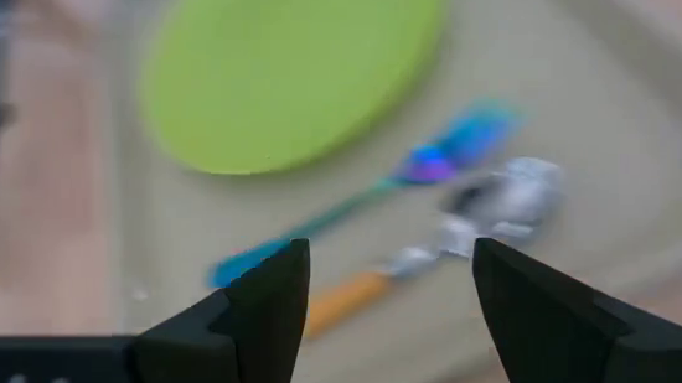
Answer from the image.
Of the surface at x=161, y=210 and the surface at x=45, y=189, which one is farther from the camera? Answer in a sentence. That would be the surface at x=45, y=189.
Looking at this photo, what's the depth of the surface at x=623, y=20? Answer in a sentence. Its depth is about 22.2 cm.
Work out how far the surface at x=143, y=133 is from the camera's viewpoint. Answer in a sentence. It's roughly 33.3 cm from the lens.
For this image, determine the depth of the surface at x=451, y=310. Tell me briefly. 20.3 cm or so.
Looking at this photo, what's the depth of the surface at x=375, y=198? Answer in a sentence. The depth is 23.9 cm.
